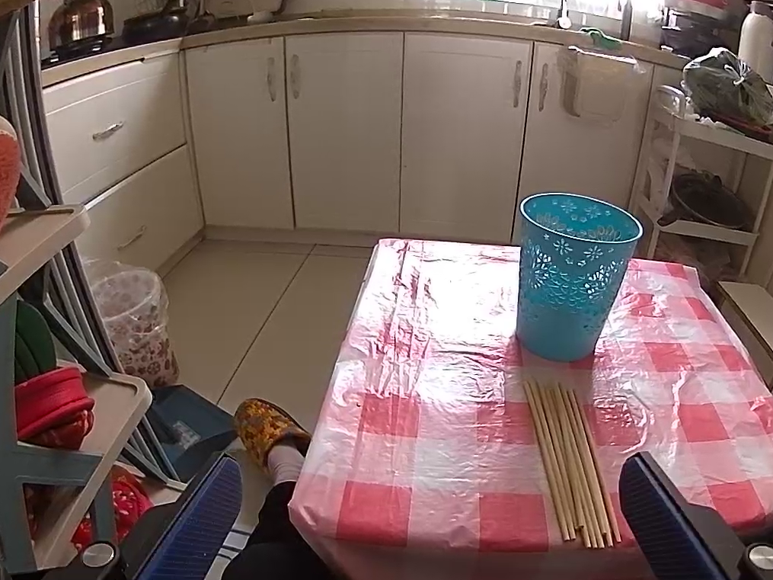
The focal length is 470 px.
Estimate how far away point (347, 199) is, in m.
1.483
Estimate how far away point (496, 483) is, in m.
0.376
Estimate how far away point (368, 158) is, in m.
1.390
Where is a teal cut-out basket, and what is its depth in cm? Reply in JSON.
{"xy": [576, 243], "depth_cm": 42.1}
